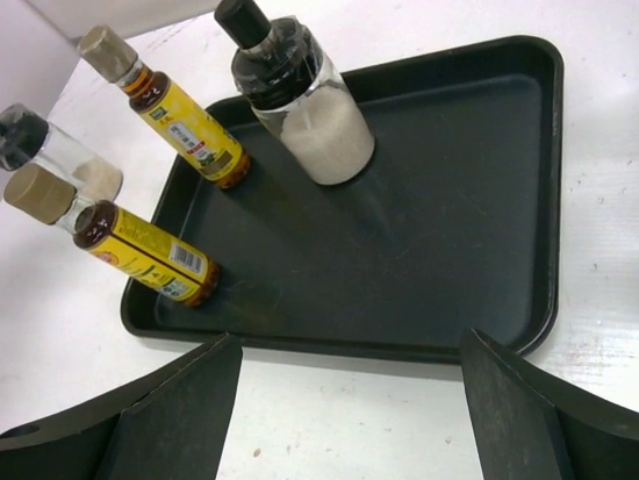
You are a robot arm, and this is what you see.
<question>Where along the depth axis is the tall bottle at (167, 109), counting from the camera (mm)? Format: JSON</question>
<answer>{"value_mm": 345}</answer>
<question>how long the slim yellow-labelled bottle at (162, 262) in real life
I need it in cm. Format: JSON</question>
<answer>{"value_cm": 15.0}</answer>
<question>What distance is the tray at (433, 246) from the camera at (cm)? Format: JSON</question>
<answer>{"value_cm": 30.9}</answer>
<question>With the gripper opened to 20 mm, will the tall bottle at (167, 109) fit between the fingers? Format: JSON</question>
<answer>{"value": false}</answer>
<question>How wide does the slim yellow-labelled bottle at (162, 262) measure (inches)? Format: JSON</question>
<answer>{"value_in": 1.4}</answer>
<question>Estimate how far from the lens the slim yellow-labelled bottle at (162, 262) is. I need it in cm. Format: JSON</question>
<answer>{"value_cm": 33.1}</answer>
